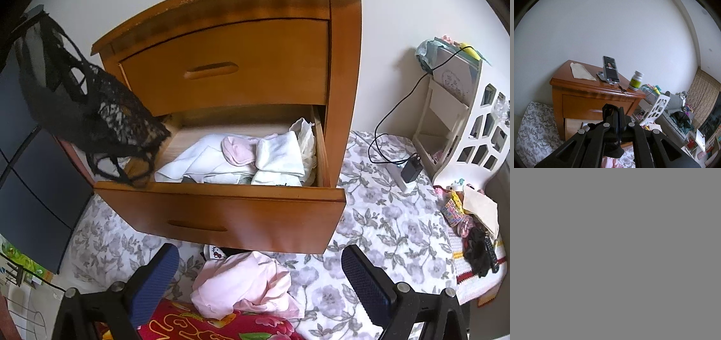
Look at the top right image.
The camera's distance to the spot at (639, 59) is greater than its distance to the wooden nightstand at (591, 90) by 18 inches.
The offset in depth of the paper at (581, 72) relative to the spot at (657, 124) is -26 inches.
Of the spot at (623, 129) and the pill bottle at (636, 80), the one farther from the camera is the pill bottle at (636, 80).
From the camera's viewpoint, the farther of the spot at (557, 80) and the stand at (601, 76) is the stand at (601, 76).
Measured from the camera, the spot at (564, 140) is 15 inches away.
